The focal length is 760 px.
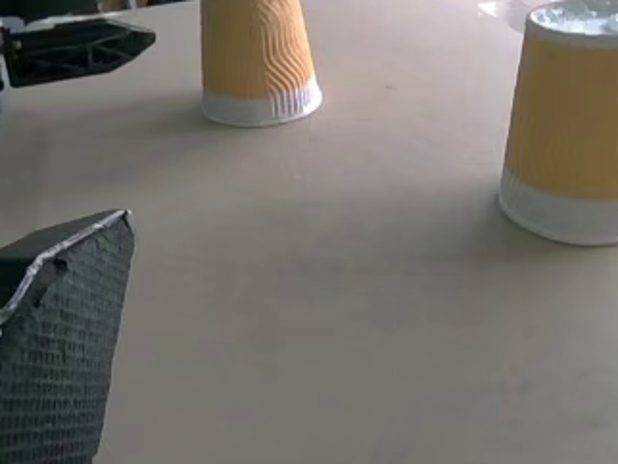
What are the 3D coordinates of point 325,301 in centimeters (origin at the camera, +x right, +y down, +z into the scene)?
(0.6, 2.7, 29.9)

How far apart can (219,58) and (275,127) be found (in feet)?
0.177

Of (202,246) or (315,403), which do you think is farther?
(202,246)

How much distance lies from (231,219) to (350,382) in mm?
122

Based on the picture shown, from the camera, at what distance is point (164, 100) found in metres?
0.486

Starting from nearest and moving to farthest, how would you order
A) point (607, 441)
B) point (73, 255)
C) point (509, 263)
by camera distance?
point (73, 255), point (607, 441), point (509, 263)

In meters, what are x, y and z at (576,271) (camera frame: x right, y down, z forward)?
(0.103, 0.015, 0.295)

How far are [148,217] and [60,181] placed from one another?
0.066 metres

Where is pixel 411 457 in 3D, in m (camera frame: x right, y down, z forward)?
(0.030, 0.066, 0.231)

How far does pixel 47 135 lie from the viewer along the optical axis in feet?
1.478

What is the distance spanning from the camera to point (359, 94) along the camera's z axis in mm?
469

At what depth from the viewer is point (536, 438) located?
0.231m

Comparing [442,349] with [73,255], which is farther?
[442,349]

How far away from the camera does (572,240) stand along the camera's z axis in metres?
0.307

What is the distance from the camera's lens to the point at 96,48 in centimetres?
41.2

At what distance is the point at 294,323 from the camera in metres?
0.290

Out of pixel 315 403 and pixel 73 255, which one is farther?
pixel 315 403

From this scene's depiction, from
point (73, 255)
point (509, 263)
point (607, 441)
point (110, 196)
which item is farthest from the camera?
point (110, 196)

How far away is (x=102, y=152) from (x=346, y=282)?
0.186m

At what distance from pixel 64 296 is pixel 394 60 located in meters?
0.460

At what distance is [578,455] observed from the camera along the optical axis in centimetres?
22.4

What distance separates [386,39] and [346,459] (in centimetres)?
39.2

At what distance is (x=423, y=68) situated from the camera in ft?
1.642
